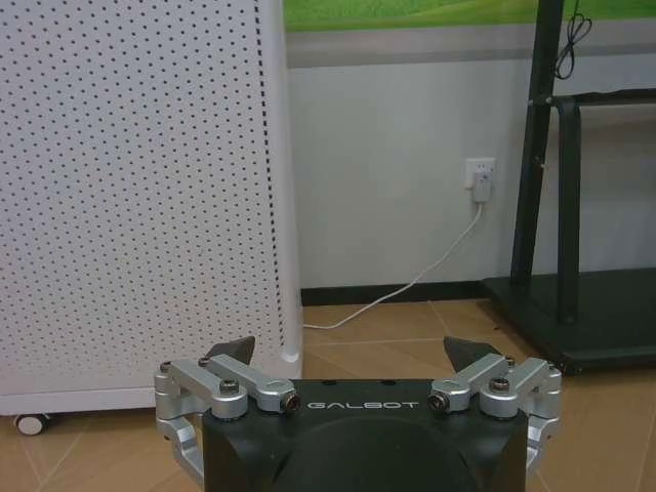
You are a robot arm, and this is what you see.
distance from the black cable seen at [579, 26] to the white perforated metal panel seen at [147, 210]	106.0 cm.
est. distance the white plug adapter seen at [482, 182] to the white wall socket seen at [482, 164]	5.5 cm.
